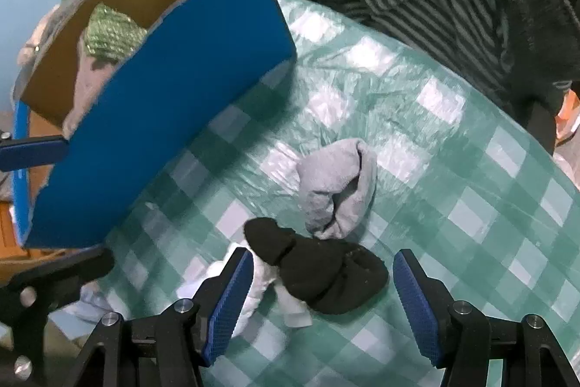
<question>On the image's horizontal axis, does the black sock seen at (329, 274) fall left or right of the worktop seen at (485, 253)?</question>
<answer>Left.</answer>
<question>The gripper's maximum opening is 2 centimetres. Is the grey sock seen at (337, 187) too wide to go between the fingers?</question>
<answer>Yes.</answer>
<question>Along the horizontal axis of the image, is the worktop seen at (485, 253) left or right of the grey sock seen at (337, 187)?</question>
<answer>Right.</answer>
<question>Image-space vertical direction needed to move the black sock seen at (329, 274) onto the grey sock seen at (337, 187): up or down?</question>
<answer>Up.</answer>
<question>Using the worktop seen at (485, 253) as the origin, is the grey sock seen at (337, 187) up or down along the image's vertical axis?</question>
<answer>Up.</answer>
